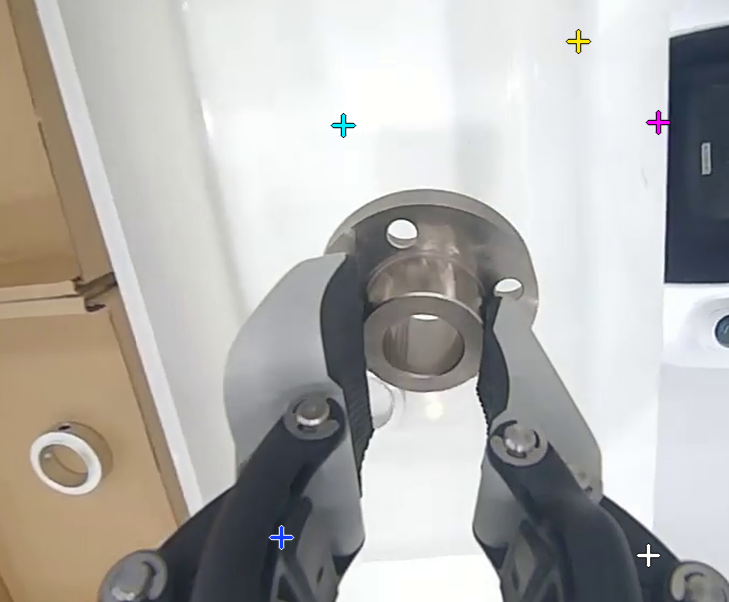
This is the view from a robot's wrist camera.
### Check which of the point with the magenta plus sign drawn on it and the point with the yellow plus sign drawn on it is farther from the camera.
Farther: the point with the magenta plus sign drawn on it

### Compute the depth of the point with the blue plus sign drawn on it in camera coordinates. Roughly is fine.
Roughly 7 cm.

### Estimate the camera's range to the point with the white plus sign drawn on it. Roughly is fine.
It's 7 cm away.

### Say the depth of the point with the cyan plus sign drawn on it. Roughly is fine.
I'd say 28 cm.

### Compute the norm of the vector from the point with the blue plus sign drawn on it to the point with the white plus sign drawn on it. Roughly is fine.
Roughly 5 cm.

